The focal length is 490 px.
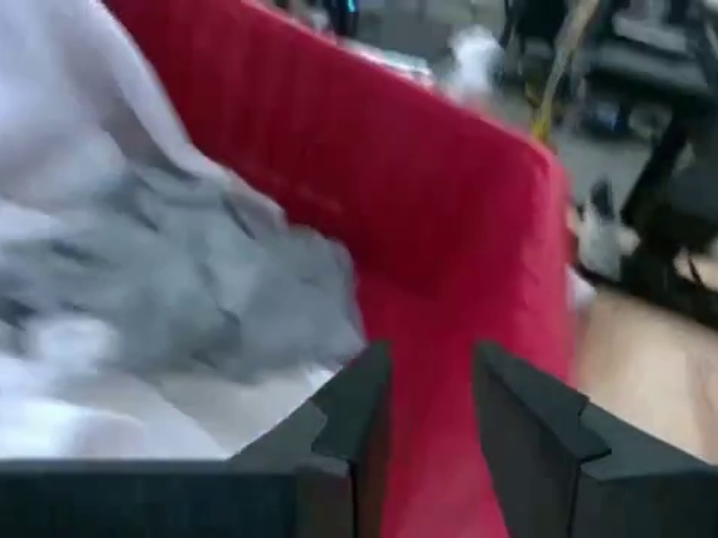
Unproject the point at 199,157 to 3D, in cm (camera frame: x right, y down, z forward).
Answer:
(-14.1, -9.9, 44.0)

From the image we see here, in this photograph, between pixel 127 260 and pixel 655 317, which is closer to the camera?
pixel 127 260

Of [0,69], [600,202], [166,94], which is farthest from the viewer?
[600,202]

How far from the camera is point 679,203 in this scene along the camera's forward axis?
1.678ft

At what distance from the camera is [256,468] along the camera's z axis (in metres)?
0.04

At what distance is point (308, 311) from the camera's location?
1.323 feet

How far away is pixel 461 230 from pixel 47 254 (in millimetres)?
328

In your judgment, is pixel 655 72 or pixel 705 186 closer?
pixel 705 186

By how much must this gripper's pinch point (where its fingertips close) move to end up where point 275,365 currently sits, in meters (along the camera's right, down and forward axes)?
(-0.079, 0.053, 0.263)

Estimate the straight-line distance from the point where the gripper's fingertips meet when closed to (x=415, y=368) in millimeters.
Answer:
337

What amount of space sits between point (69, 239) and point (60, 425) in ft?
0.49

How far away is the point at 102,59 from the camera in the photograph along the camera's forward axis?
1.232ft

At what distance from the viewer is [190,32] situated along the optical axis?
436 mm

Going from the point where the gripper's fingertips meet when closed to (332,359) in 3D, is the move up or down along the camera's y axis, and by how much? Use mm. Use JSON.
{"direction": "down", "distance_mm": 53}

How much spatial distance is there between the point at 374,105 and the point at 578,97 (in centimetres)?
76.3

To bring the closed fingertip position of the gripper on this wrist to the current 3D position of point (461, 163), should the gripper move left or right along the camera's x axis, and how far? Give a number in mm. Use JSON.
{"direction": "right", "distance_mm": 74}

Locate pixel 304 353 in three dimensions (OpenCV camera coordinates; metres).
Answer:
(-0.042, 0.066, 0.383)

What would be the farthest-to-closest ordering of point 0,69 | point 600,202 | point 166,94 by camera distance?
point 600,202
point 166,94
point 0,69

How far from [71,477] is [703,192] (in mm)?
627

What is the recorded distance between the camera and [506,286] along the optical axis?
0.32 metres

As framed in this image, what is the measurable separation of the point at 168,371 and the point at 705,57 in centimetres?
111.2

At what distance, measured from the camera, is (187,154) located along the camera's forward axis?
430 millimetres

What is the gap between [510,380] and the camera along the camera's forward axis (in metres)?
0.08

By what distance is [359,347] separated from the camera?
0.41 meters

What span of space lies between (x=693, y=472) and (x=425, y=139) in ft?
1.34

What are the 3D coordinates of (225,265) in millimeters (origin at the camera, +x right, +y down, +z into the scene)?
(-106, -3, 393)
